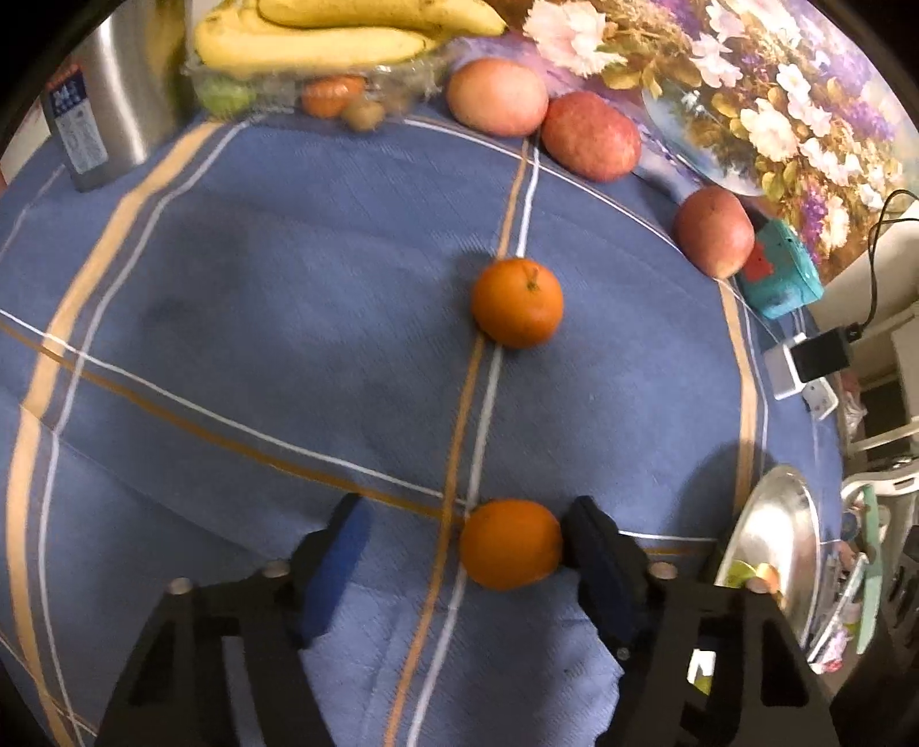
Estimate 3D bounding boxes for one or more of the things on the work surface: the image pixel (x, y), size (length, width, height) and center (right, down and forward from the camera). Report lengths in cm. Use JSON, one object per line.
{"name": "orange fruit", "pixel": [505, 545], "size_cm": [3.3, 3.0, 2.9], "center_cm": [1.5, 5.9, 11.3]}
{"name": "orange fruit", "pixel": [518, 303], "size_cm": [3.6, 3.0, 2.8], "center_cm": [2.2, -2.7, 14.5]}

